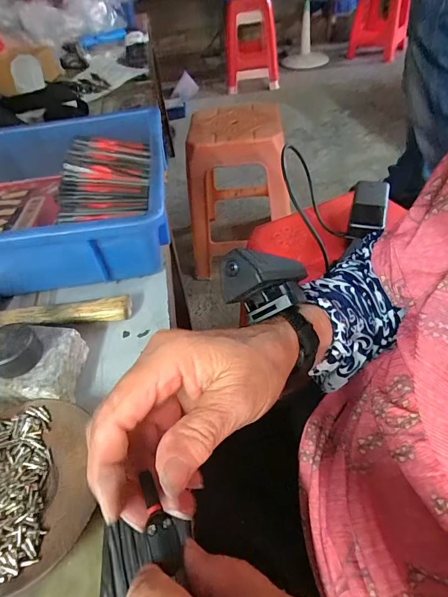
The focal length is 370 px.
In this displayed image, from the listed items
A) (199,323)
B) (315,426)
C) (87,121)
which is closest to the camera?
(315,426)

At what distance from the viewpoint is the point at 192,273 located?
139.3 centimetres

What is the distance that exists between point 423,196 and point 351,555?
251 millimetres

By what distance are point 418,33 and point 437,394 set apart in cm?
109.7

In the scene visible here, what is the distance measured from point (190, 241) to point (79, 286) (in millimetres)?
1264

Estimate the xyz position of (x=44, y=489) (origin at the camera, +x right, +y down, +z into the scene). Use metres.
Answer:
(-0.115, 0.123, 0.240)

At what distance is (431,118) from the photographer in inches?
40.02

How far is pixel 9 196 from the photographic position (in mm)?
537

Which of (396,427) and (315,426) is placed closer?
(396,427)

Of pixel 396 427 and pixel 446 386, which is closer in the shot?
pixel 446 386

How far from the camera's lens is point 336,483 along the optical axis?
0.293 metres

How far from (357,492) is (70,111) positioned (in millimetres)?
815

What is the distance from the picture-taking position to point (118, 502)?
158mm

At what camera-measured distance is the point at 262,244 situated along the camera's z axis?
2.076ft

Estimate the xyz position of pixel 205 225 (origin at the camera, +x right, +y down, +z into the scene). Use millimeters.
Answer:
(-63, -250, 1281)

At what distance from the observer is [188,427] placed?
0.167 meters

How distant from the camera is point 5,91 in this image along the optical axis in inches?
38.85

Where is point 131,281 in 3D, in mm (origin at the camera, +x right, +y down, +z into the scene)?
(-96, -17, 387)

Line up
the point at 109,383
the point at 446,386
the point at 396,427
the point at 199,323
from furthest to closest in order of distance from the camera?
the point at 199,323 > the point at 109,383 > the point at 396,427 > the point at 446,386

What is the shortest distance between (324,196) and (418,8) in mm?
805

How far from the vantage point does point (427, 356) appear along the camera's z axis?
224 mm

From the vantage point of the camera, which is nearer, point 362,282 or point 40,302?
point 362,282

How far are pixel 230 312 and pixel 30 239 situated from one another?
38.29 inches
